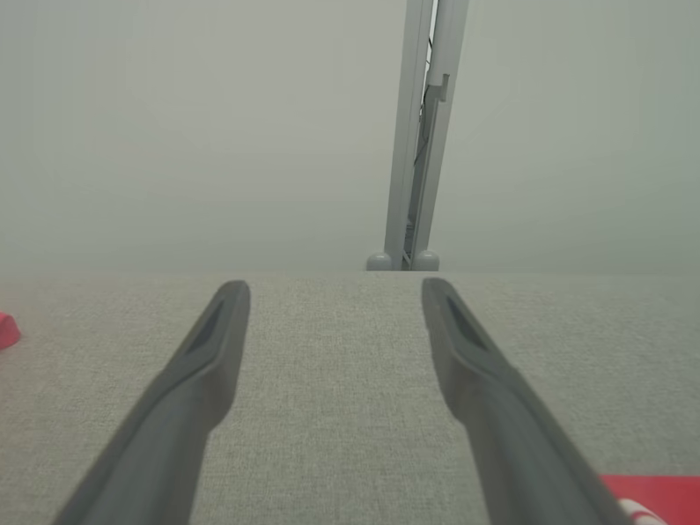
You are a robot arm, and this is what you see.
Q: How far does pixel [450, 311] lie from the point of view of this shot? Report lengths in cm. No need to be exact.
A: 9 cm
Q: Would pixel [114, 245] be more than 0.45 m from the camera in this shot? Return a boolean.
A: true
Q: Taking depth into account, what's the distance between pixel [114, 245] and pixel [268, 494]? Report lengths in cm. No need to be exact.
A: 58 cm
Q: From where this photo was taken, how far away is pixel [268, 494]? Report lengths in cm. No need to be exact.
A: 19 cm
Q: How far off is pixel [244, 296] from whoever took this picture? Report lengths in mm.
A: 99 mm
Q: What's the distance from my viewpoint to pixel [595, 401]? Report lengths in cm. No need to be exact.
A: 24 cm
